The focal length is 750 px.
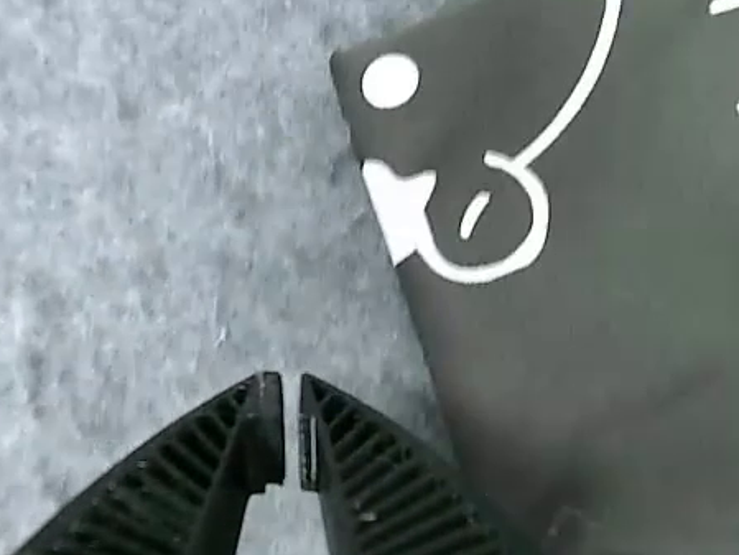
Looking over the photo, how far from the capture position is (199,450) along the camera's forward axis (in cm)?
11.0

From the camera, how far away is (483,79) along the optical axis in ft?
0.543

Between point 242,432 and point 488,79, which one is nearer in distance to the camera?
point 242,432

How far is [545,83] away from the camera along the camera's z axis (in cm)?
16.8

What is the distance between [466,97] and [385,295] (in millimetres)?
47

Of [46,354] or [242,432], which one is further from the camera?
[46,354]

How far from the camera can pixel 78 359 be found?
155 millimetres

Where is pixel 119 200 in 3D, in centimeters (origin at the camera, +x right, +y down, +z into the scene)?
(-5.3, -1.6, 15.5)

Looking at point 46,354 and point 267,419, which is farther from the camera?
point 46,354

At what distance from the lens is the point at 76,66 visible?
15.2 cm

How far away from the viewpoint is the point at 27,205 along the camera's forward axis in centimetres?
15.2

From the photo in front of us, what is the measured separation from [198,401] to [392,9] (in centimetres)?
9.5

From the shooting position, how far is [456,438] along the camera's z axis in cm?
17.0

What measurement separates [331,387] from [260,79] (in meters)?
0.072

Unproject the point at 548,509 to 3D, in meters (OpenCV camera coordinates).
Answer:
(0.040, 0.052, 0.171)

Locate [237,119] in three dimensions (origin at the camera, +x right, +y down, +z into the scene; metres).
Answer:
(-0.028, -0.034, 0.159)

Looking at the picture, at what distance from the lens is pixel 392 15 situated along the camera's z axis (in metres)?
0.164

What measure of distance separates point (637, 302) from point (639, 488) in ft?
0.136

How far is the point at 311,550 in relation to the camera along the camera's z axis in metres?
0.167

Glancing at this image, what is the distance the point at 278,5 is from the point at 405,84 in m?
0.032

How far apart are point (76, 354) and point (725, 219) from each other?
0.146 meters
